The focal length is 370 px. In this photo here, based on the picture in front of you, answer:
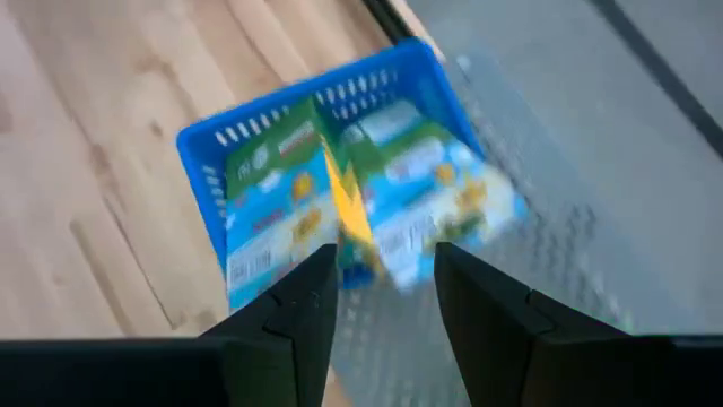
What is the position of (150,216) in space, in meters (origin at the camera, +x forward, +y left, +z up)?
(0.402, 0.227, -0.015)

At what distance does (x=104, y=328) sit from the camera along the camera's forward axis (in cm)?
38.4

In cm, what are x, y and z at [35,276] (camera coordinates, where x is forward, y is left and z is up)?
(39.0, 34.4, -7.8)

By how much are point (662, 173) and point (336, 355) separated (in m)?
1.47

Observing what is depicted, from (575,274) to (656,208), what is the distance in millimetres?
1219

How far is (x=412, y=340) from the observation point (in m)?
0.39

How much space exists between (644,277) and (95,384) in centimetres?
48.2

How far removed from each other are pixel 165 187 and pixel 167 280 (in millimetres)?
102

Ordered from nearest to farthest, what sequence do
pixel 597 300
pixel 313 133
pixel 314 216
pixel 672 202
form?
pixel 314 216 → pixel 313 133 → pixel 597 300 → pixel 672 202

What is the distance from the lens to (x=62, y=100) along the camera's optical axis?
42.0 cm

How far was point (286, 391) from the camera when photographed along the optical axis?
0.177ft

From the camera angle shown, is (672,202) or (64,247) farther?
(672,202)

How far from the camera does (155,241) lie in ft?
1.31

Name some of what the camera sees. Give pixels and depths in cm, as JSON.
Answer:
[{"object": "blue tray", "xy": [215, 170], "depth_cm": 22.7}]

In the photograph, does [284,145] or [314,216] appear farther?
[284,145]

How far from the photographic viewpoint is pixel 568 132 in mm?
1325

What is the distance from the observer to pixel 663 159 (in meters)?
1.32

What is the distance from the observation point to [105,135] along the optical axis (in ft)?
1.36
